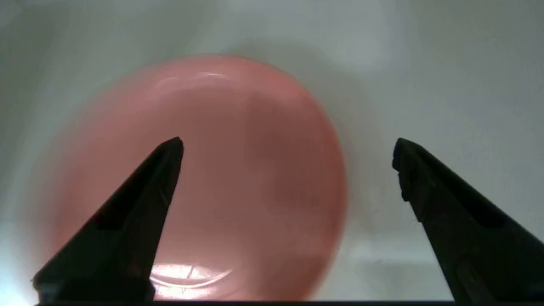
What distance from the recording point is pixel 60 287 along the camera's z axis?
0.209 ft

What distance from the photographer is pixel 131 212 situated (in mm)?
85
